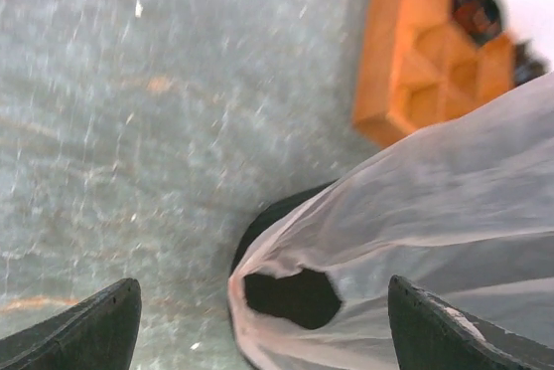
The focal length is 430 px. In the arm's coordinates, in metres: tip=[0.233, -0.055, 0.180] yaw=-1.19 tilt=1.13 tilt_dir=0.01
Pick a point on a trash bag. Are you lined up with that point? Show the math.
Trash bag: pixel (513, 208)
Where the gripper would land, going straight down: (105, 288)
Error right in the picture ≈ 0.071 m
Error up in the picture ≈ 0.027 m
Picture right, in the arm's axes = (cos(yaw), sin(yaw)) = (cos(-1.19), sin(-1.19)) = (0.372, -0.928)
Picture up, in the arm's axes = (-sin(yaw), cos(yaw)) = (0.928, 0.372)
Move = error right · picture right + error up · picture up = 0.071 · (0.372, -0.928) + 0.027 · (0.928, 0.372) = (0.051, -0.056) m
Goal = tip + move = (0.233, -0.055) + (0.051, -0.056) = (0.284, -0.111) m
Distance to move = √(0.051² + (-0.056)²) = 0.076 m
Lined up (within 0.02 m)? 0.076 ≥ 0.02, so no
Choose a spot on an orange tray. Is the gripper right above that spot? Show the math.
Orange tray: pixel (432, 77)
Where the gripper would land, going straight down: (105, 288)
Error right in the picture ≈ 0.342 m
Error up in the picture ≈ 0.235 m
Picture right, in the arm's axes = (cos(yaw), sin(yaw)) = (cos(-1.19), sin(-1.19)) = (0.372, -0.928)
Picture up, in the arm's axes = (-sin(yaw), cos(yaw)) = (0.928, 0.372)
Move = error right · picture right + error up · picture up = 0.342 · (0.372, -0.928) + 0.235 · (0.928, 0.372) = (0.345, -0.230) m
Goal = tip + move = (0.233, -0.055) + (0.345, -0.230) = (0.578, -0.285) m
Distance to move = √(0.345² + (-0.230)²) = 0.415 m
Lined up (within 0.02 m)? 0.415 ≥ 0.02, so no
